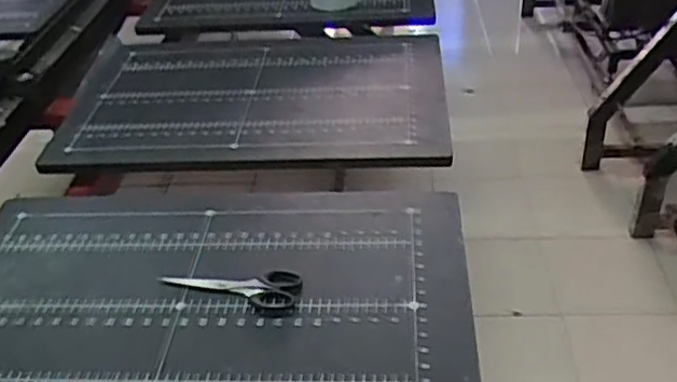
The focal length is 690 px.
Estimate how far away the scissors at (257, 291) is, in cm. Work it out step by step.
Opposite edges: (159, 282), (303, 282)
Actual span parallel to the image plane ≈ 15.7 cm
Span in pixels = 303 - 159 = 144 px
Distance from the camera = focal length × actual span / span in pixels = 690 × 15.7 / 144 = 75.2 cm
